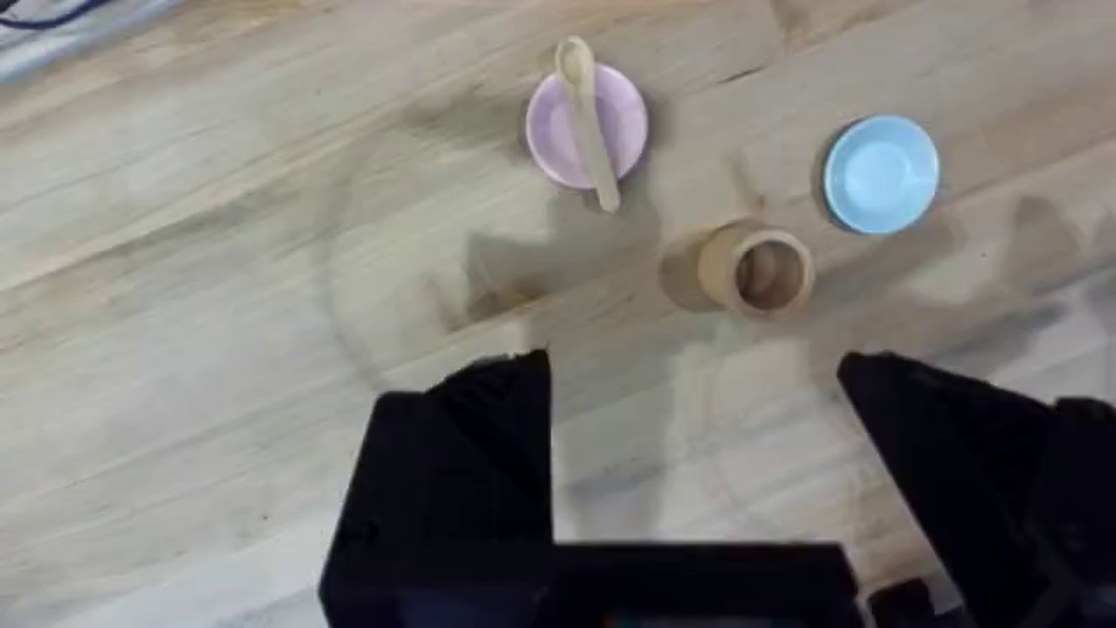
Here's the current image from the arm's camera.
How wide is the light-blue plate located at 881,177, so I know how far to open the claw in m? 0.080
What distance is the spoon from the camera at in m? 0.401
Work out how far the light-blue plate located at 881,177 is from the camera's viewpoint. Report lengths in m. 0.436
